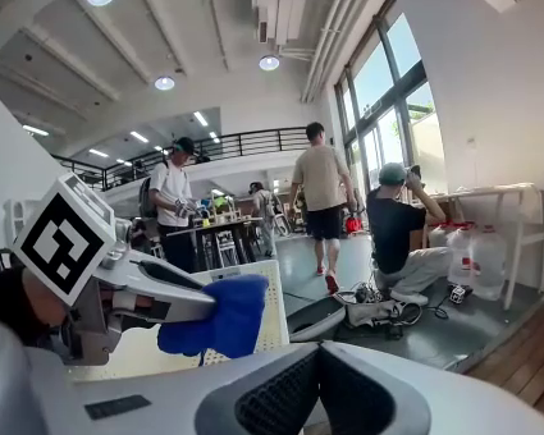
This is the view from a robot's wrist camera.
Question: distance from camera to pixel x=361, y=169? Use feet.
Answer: approx. 13.7 ft

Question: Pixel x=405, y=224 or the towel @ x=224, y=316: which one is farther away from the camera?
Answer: pixel x=405, y=224

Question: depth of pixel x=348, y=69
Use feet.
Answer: approx. 13.1 ft

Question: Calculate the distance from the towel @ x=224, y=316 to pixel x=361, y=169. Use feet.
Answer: approx. 15.4 ft

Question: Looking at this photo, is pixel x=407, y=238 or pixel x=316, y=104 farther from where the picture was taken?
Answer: pixel x=316, y=104

